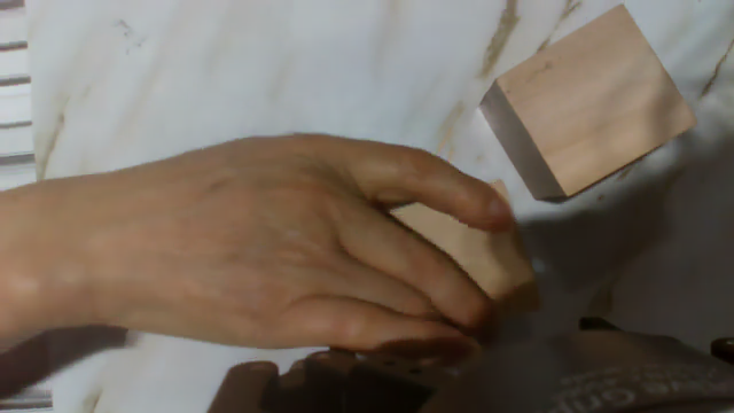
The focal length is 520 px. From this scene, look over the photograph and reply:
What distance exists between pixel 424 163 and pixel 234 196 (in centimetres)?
7.8

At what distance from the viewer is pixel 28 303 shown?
0.183 meters

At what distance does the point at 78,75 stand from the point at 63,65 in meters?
0.010

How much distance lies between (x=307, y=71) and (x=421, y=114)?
66mm

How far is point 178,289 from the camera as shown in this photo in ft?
0.591

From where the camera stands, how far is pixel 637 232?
0.268 metres

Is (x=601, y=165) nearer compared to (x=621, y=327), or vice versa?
(x=601, y=165)

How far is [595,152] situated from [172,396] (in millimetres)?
246

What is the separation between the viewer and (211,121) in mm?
285

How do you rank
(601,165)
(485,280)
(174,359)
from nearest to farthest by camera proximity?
1. (601,165)
2. (485,280)
3. (174,359)

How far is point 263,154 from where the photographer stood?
0.661 ft

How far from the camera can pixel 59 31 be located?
0.954ft

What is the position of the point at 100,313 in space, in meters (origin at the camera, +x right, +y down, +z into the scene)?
(-0.099, 0.038, 0.189)

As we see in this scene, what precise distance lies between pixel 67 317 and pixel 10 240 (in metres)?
0.033

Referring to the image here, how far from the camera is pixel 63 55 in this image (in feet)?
0.953

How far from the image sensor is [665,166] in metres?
0.267

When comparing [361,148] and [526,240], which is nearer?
[361,148]

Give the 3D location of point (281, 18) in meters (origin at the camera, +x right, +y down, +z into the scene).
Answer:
(-0.050, -0.103, 0.283)

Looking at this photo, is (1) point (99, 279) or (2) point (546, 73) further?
(2) point (546, 73)

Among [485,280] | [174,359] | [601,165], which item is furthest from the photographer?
[174,359]

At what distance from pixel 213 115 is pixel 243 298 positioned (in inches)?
5.52

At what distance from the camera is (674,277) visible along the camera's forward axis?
0.874 feet

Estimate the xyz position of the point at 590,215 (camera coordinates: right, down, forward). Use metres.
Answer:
(0.112, 0.003, 0.270)
